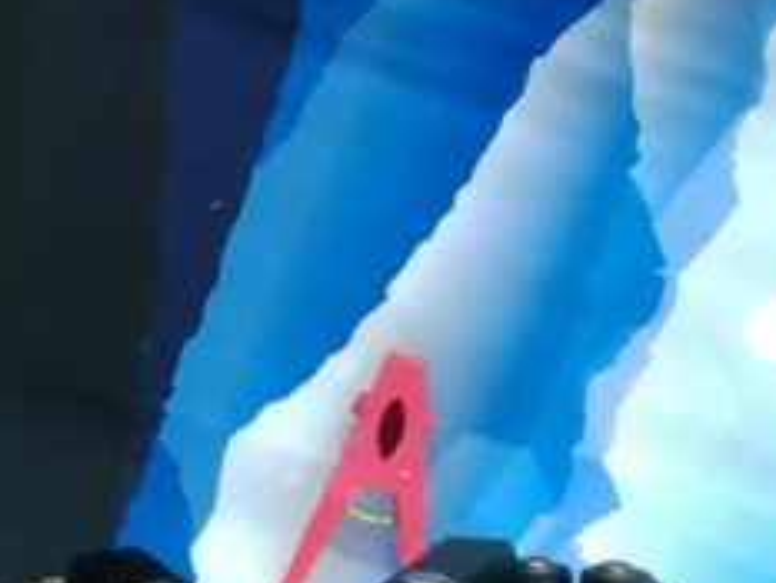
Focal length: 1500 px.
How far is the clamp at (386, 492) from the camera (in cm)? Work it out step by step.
Real size: about 2.0 cm
Edges: (333, 471), (429, 510)
Size in pixels = sqrt((429 - 333)^2 + (510 - 471)^2) = 104 px
Depth = focal length * real size / size in pixels = 1500 * 2.0 / 104 = 28.8 cm
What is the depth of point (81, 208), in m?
0.315
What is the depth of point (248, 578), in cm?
30.0
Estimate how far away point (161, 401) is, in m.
0.306
